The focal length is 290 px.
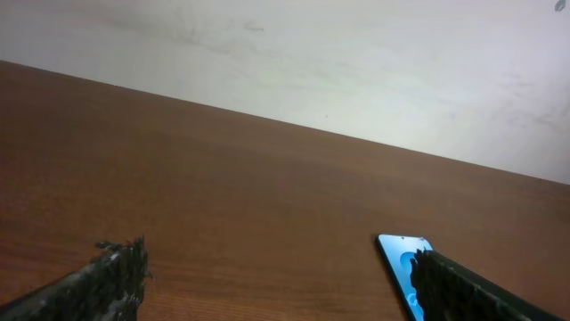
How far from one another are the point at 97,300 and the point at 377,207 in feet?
1.344

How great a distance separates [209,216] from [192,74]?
34.5 cm

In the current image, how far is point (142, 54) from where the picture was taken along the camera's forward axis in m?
0.552

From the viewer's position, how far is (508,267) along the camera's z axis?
388mm

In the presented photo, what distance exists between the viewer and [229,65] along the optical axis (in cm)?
56.4

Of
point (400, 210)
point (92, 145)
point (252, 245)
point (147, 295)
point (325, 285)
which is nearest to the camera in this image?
point (147, 295)

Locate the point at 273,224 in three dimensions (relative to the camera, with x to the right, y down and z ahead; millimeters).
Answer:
(-14, 77, 353)

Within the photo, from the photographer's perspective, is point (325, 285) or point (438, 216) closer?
point (325, 285)

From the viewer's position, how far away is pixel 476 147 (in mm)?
658

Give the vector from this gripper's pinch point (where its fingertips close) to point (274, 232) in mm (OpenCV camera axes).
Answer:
(-12, 50, 247)

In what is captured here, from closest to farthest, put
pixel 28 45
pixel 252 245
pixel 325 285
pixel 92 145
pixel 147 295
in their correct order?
pixel 147 295
pixel 325 285
pixel 252 245
pixel 92 145
pixel 28 45

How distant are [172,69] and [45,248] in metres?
0.404

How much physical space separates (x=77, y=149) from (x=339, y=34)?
463mm

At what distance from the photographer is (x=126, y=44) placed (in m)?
0.541

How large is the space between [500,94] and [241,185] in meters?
0.568

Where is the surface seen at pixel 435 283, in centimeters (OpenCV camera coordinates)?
(4.4, 3.6, 8.5)

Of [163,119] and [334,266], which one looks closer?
[334,266]

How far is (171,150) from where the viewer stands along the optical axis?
43.6cm

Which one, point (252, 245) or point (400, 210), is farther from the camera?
point (400, 210)

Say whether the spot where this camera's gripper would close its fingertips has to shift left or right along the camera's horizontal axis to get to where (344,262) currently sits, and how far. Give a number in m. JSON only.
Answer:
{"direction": "right", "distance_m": 0.067}

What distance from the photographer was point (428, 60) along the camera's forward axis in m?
0.559

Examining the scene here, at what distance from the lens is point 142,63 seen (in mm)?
561

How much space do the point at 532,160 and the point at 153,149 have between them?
0.818 m

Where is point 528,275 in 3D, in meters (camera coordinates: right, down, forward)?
(0.326, 0.153, 0.384)

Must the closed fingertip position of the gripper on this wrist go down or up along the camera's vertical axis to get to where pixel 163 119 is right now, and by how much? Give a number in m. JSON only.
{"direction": "up", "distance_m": 0.106}

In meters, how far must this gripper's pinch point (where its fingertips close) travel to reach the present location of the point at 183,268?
0.213

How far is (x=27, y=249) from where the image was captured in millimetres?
251
